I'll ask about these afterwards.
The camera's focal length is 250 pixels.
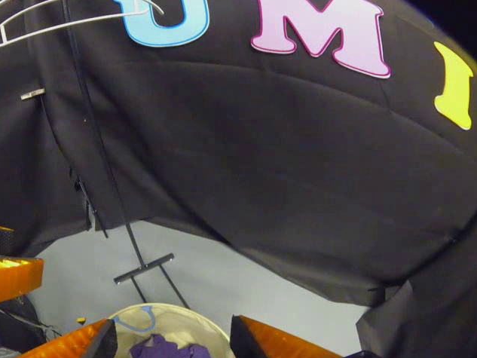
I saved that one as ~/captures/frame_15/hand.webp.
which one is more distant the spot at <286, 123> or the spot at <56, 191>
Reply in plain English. Farther: the spot at <56, 191>
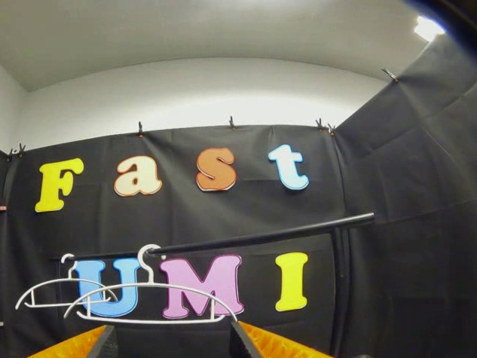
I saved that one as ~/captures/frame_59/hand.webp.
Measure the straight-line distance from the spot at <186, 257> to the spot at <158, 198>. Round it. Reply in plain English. Roughly 33 centimeters.
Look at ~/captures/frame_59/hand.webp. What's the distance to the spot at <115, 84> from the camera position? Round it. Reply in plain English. Roughly 186 centimeters.
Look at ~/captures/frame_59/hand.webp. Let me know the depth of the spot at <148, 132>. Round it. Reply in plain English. 121 centimeters.
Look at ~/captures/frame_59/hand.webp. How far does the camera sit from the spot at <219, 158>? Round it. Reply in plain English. About 120 centimeters.
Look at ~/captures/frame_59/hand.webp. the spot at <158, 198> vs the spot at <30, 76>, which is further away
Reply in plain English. The spot at <30, 76> sits farther back.
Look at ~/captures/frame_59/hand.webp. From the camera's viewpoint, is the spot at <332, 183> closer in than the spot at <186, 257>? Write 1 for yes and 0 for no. 0
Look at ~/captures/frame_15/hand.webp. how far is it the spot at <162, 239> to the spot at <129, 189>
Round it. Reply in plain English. It comes to 29 centimeters.
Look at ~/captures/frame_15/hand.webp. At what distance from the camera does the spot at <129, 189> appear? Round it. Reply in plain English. The spot at <129, 189> sits about 94 centimeters away.
